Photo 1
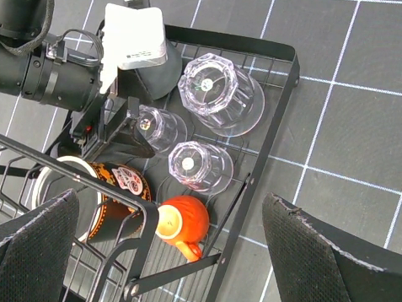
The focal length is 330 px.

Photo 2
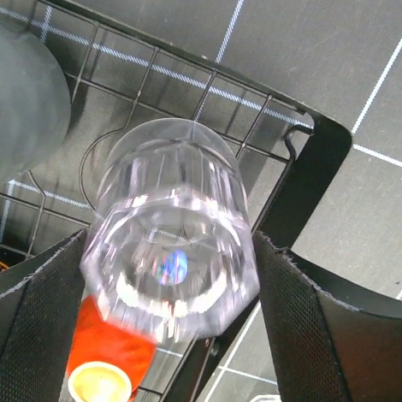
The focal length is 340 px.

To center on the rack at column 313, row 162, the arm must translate right.
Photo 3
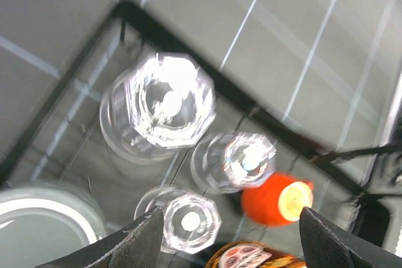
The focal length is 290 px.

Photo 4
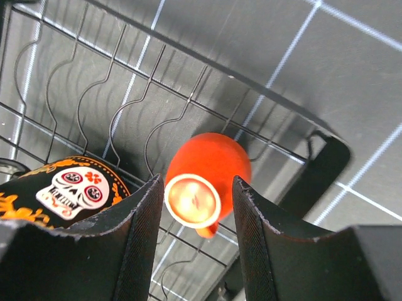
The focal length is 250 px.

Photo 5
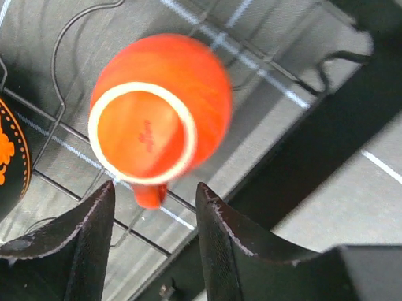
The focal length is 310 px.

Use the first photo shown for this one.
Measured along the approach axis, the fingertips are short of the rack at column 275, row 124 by 8 inches.
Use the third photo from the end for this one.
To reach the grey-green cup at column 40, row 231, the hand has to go left.
